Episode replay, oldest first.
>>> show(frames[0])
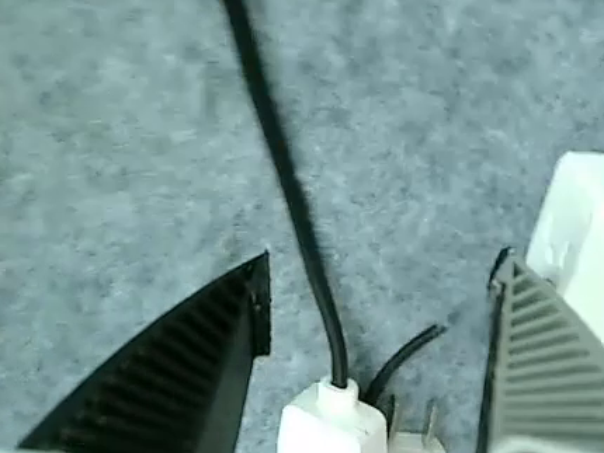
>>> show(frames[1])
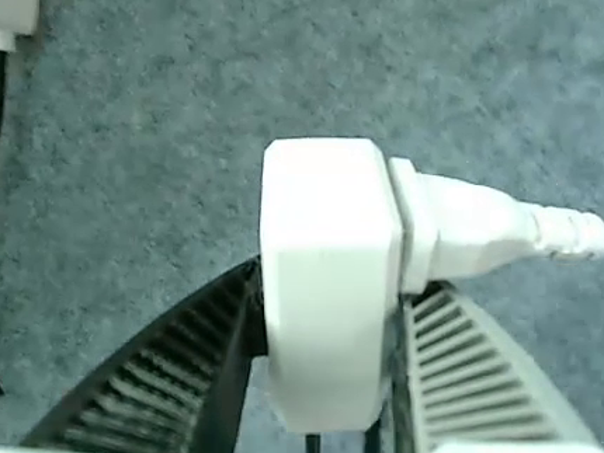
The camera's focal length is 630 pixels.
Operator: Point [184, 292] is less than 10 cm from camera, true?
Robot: No.
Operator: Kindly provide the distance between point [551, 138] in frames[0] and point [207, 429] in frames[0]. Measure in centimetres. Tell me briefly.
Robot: Approximately 11.6 cm.
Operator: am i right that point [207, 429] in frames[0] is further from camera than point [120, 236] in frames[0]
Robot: No.
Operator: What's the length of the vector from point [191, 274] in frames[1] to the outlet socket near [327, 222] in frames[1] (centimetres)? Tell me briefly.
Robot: It comes to 13.5 cm.
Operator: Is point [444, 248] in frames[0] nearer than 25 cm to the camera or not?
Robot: Yes.
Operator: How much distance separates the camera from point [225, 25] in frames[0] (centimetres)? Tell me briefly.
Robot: Roughly 14.7 cm from the viewpoint.
